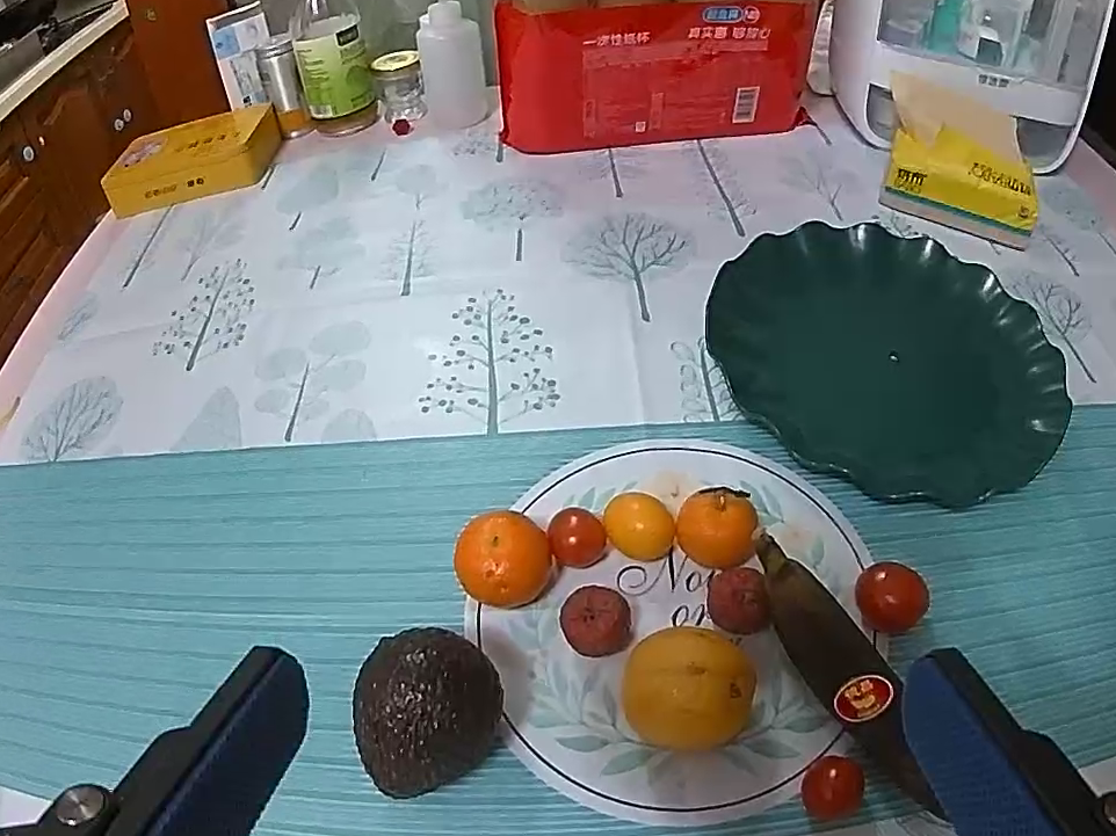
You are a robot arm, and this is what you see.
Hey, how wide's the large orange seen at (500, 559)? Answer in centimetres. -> roughly 4.4 centimetres
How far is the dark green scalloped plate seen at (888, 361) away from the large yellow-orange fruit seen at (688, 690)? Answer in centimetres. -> Just about 26.5 centimetres.
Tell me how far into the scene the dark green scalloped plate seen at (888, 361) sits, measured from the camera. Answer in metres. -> Somewhere near 0.421 metres.
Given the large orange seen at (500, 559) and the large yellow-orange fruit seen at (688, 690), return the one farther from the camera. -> That would be the large orange.
